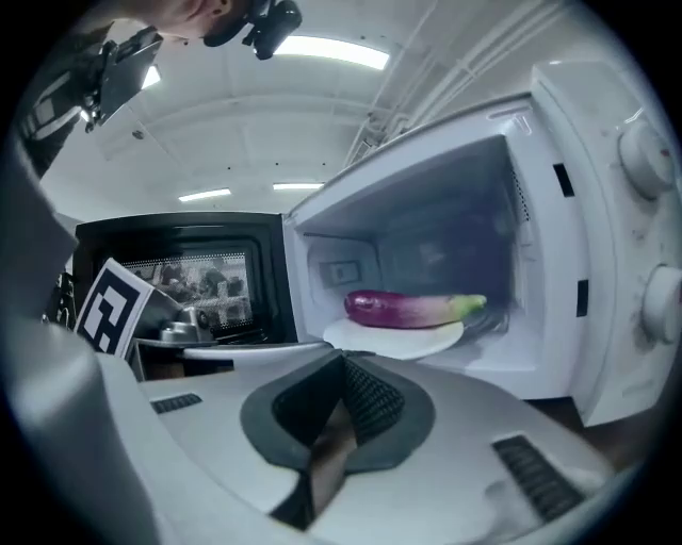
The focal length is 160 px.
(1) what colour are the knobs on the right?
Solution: white
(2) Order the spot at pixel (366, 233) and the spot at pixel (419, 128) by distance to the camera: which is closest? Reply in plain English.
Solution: the spot at pixel (419, 128)
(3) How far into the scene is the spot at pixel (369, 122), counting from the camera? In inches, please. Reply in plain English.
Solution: Maybe 81 in.
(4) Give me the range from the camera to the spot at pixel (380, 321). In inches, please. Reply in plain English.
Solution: Roughly 7 in from the viewpoint.
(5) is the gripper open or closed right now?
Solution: looks closed or nearly closed
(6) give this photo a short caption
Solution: gripper facing an eggplant in an open microwave
